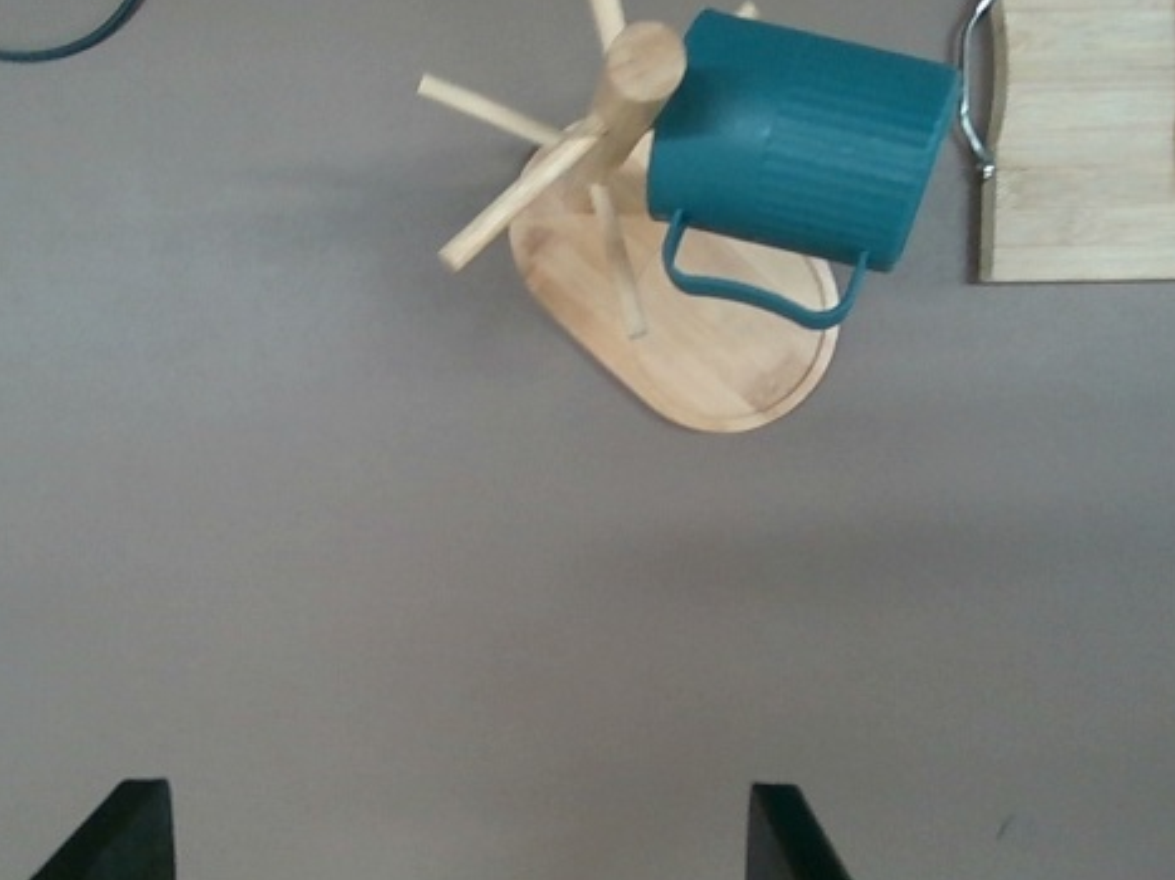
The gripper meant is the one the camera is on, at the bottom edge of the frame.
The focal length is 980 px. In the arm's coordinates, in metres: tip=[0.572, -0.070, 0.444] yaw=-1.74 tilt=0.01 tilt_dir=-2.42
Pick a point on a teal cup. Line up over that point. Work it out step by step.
Teal cup: pixel (796, 137)
Where the gripper would land: (497, 504)
Gap right in the image ~ 0.111 m
Gap up in the image ~ 0.158 m
Image right, in the arm's axes = (cos(yaw), sin(yaw)) = (cos(-1.74), sin(-1.74)) = (-0.168, -0.986)
Image up, in the arm's axes = (-sin(yaw), cos(yaw)) = (0.986, -0.168)
Move = gap right * image right + gap up * image up = 0.111 * (-0.168, -0.986) + 0.158 * (0.986, -0.168) = (0.137, -0.136) m
New position = tip + move = (0.572, -0.070) + (0.137, -0.136) = (0.709, -0.206) m
Distance to move = sqrt(0.137**2 + (-0.136)**2) = 0.193 m
Lined up before moving (within 0.02 m)? 0.193 >= 0.02, so no
